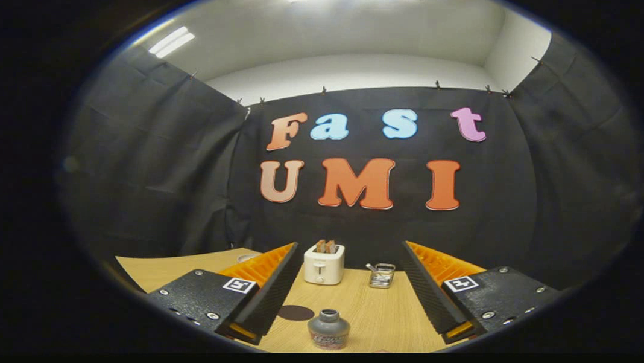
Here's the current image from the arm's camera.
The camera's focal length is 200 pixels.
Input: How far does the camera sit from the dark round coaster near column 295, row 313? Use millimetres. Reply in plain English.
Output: Looking through the camera, the dark round coaster near column 295, row 313 is about 430 mm away.
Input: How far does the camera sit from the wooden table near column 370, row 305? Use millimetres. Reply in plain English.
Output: Looking through the camera, the wooden table near column 370, row 305 is about 491 mm away.
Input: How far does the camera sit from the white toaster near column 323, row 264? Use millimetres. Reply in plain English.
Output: Looking through the camera, the white toaster near column 323, row 264 is about 619 mm away.
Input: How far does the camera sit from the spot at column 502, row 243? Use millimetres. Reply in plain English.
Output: Looking through the camera, the spot at column 502, row 243 is about 643 mm away.
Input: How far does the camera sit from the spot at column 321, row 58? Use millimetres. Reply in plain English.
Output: Looking through the camera, the spot at column 321, row 58 is about 1483 mm away.
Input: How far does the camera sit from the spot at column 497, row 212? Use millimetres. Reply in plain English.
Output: Looking through the camera, the spot at column 497, row 212 is about 690 mm away.
